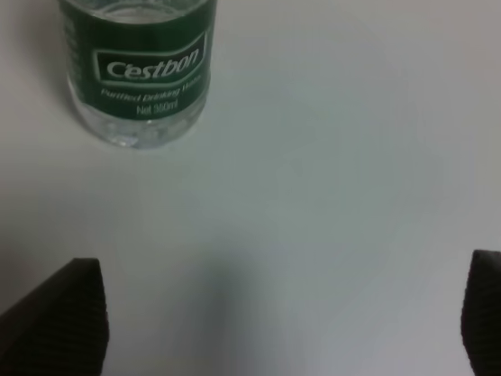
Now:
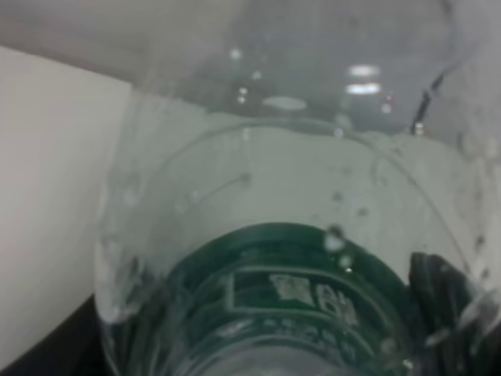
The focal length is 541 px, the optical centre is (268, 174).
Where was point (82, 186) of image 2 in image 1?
out of view
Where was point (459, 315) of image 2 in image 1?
on the gripper
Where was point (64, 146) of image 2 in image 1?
out of view
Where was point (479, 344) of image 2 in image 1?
on the gripper
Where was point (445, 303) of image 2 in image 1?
on the gripper
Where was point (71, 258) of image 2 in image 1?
out of view
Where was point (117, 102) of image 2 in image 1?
out of view
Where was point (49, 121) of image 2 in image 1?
out of view
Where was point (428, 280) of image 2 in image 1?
on the gripper
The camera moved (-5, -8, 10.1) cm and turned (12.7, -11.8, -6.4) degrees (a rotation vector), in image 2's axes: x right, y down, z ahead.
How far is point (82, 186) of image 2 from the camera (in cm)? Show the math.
Same point in image 1: out of view, so can't triangulate
Depth ≈ 24.9 cm
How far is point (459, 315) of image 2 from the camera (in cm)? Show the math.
Same point in image 1: it moves with the camera, so can't triangulate
Depth ≈ 9.3 cm
